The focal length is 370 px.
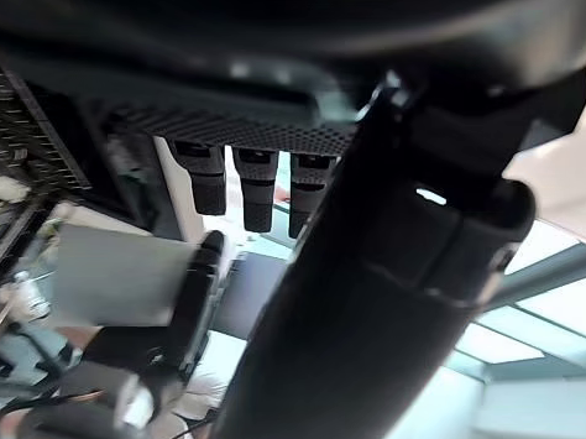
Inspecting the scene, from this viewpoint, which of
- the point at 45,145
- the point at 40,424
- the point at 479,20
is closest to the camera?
the point at 479,20

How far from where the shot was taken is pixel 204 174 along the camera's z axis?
0.147m

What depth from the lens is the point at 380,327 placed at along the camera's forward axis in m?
0.053

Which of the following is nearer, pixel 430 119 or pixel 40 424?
pixel 430 119

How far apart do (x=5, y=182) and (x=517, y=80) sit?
0.879 m

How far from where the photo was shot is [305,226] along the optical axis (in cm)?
6.1

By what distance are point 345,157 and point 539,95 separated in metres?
0.028

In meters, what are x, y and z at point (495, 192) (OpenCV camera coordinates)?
(0.028, -0.004, 0.051)

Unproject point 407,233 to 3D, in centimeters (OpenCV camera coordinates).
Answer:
(1.6, 0.2, 5.0)

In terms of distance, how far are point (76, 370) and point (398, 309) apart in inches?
11.20

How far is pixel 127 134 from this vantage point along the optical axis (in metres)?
0.502

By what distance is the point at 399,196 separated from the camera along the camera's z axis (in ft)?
0.165

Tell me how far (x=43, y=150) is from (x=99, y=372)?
0.474 meters

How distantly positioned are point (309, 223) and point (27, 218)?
2.837 feet

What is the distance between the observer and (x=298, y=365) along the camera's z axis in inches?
2.32

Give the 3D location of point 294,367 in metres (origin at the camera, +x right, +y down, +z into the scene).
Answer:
(0.000, 0.024, 0.059)

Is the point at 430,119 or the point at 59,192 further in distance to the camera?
the point at 59,192

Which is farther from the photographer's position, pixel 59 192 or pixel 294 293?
pixel 59 192

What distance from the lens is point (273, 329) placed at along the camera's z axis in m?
0.061

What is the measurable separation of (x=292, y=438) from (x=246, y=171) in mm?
99

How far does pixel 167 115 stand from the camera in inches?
2.69

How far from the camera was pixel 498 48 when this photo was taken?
1.75 inches

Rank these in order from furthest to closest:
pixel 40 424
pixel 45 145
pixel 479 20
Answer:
pixel 45 145
pixel 40 424
pixel 479 20
